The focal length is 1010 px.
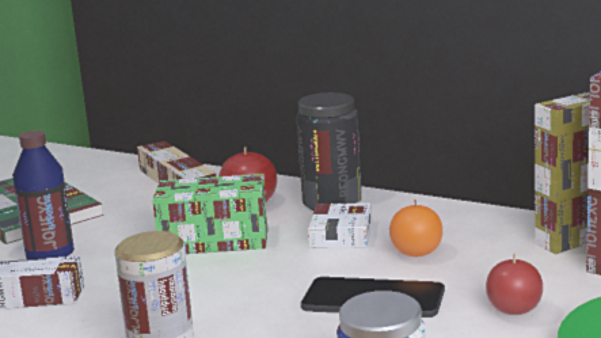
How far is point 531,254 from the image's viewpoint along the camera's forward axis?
1.19m

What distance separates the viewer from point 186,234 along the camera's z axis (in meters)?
1.26

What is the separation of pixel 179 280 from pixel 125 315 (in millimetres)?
64

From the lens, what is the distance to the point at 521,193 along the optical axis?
158.8 cm

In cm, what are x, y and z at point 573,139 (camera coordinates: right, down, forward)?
(31.8, -3.4, 114.9)

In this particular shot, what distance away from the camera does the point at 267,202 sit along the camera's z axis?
4.647ft

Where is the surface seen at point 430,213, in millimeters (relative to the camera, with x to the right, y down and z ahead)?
(155, 54, 1192)

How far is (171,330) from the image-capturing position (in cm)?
100.3

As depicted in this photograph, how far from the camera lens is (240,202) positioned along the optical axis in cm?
124.8

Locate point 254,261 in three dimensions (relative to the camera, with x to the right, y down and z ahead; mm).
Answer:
(-55, 111, 1237)

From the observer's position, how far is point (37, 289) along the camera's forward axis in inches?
45.73

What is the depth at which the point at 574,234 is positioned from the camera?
3.908 ft

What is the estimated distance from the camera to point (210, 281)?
119.3 cm

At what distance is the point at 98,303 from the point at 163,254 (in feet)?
0.72
